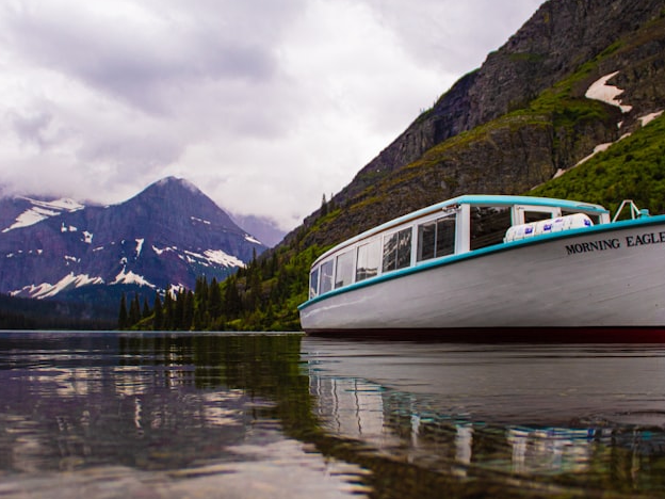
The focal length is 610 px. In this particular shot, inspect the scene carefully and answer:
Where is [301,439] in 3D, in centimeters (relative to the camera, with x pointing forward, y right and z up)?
(294, -16, -93)

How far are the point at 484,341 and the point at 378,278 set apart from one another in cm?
469

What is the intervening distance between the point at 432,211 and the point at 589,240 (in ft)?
16.9

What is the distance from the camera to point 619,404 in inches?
161

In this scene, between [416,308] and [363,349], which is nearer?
[363,349]

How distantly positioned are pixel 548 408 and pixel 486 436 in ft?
3.86

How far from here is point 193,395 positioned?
4950mm

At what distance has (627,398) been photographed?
4.45 meters

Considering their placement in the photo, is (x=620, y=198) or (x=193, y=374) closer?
(x=193, y=374)

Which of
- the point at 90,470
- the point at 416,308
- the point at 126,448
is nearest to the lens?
the point at 90,470

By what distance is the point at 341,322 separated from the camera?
24969 mm

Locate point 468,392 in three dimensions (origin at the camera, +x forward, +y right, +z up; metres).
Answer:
(4.92, 1.08, -1.16)

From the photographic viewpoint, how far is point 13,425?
3302 mm

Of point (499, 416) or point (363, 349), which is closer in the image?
point (499, 416)

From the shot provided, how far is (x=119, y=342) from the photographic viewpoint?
26726 millimetres

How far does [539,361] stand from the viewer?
8.70m

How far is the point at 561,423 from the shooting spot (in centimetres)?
331

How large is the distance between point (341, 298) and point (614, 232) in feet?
39.0

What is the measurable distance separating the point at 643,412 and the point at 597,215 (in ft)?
54.8

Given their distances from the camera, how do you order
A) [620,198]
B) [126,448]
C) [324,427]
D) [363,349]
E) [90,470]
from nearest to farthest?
[90,470] < [126,448] < [324,427] < [363,349] < [620,198]

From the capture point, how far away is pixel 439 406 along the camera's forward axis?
407 centimetres

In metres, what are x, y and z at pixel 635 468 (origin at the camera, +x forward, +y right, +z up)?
(2.26, 1.10, -0.80)

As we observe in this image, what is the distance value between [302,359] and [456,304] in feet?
23.5
